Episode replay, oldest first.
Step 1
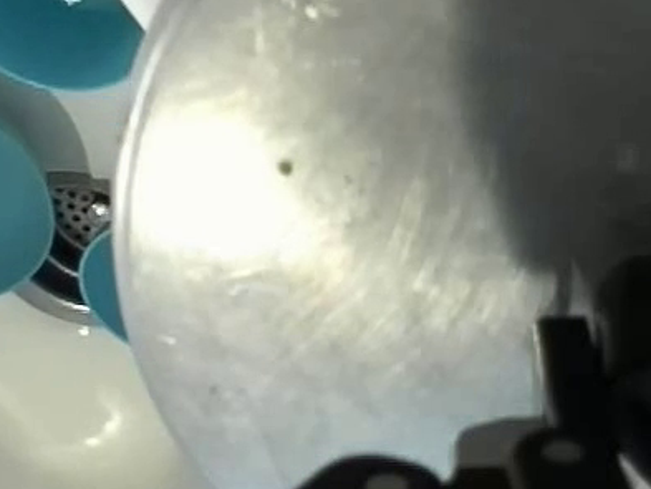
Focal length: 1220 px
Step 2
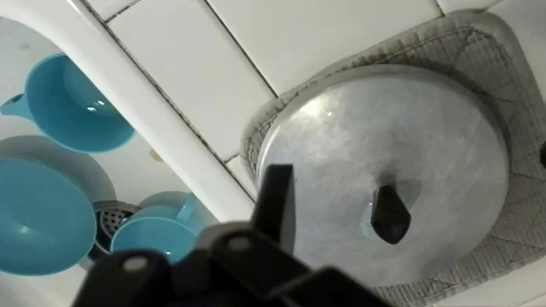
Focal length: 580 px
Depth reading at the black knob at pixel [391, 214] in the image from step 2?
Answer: 30.9 cm.
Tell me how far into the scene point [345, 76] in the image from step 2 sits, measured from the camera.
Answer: 32.7 cm.
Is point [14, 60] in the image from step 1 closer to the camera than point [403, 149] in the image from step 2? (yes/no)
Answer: No.
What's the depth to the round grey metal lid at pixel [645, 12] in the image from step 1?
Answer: 15.3 cm.
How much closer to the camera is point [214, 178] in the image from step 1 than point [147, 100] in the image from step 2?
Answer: 19.3 cm.
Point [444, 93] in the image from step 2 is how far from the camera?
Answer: 31.6 cm.
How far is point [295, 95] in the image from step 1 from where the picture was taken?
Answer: 16.3 cm.
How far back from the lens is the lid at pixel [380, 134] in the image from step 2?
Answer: 32.1 cm.
